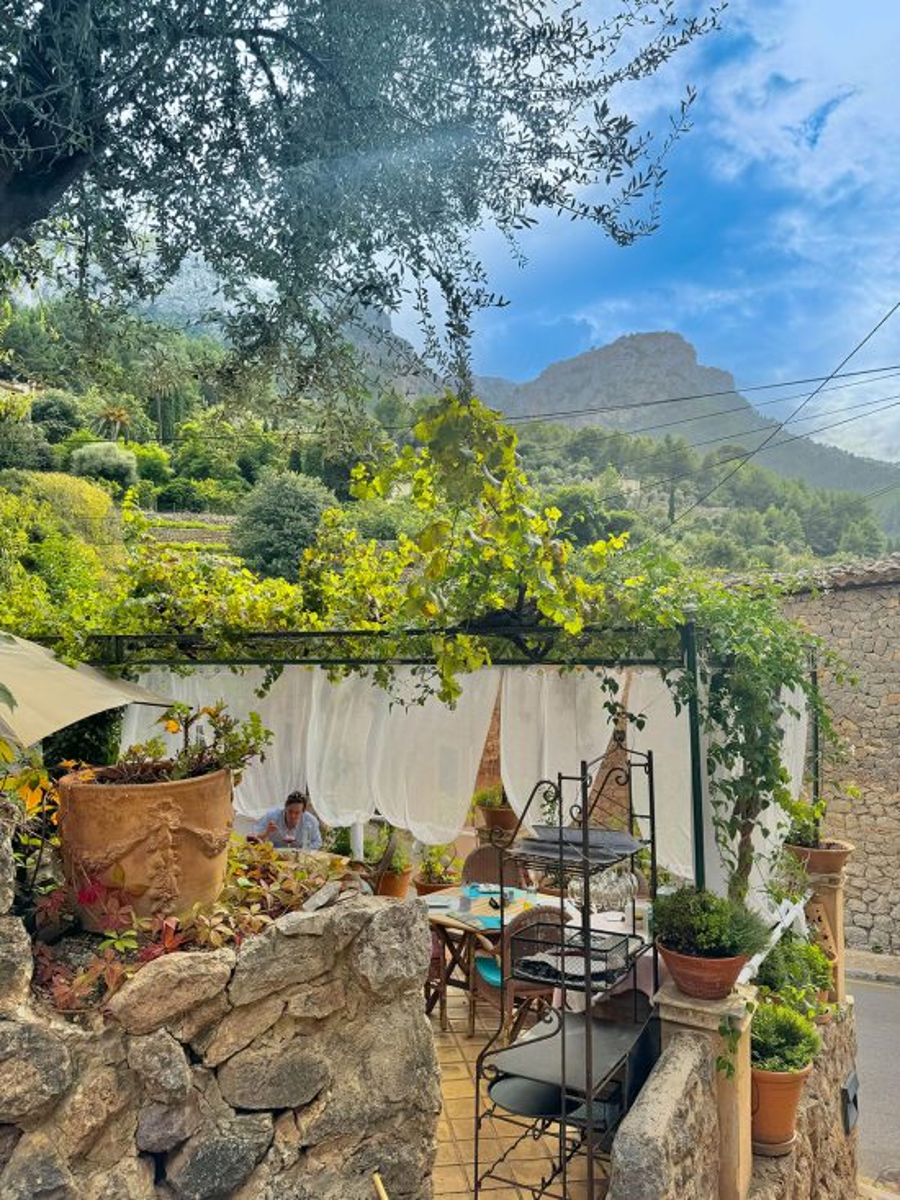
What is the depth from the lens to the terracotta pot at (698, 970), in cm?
323.2
